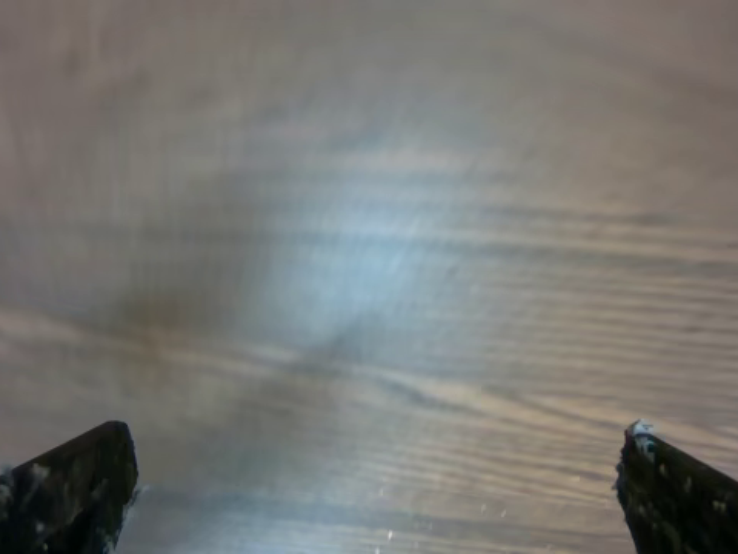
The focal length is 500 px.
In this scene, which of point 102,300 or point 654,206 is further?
point 654,206

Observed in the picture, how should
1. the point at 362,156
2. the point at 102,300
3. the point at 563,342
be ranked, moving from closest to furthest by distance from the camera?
the point at 102,300 → the point at 362,156 → the point at 563,342

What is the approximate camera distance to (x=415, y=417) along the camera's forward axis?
0.866ft

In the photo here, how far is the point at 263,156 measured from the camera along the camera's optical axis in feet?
0.825

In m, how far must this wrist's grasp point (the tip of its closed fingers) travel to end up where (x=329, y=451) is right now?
0.170

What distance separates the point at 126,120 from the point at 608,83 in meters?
0.267

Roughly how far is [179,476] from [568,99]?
0.954 feet

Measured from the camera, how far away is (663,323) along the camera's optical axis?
297mm

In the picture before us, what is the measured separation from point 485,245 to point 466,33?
119 mm

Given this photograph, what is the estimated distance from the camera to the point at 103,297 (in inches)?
9.26

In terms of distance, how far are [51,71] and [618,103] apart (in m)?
0.303

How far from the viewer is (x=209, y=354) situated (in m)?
0.244

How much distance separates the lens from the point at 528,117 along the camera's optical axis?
0.281 meters

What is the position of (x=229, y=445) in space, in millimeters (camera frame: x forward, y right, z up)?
(245, -68, -82)

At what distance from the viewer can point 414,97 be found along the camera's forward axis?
26.8 centimetres

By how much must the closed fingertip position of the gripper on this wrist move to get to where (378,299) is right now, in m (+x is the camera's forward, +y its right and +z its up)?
(0.166, 0.003, 0.022)

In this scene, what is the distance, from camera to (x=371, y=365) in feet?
0.852

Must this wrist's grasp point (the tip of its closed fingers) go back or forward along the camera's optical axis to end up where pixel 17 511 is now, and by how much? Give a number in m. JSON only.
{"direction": "back", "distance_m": 0.028}

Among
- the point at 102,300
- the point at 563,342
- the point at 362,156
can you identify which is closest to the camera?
the point at 102,300

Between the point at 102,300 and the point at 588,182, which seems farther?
the point at 588,182

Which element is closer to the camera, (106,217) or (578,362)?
(106,217)

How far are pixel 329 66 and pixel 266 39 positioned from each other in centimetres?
3.4

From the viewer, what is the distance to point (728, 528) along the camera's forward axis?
66 millimetres

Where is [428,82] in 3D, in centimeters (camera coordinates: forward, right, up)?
(27.0, 3.2, 10.6)

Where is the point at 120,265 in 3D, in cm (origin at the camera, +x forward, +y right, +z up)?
(23.7, -11.6, 0.5)

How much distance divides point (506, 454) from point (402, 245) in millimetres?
130

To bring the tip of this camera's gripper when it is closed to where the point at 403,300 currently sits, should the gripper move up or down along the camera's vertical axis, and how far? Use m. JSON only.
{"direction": "up", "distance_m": 0.021}
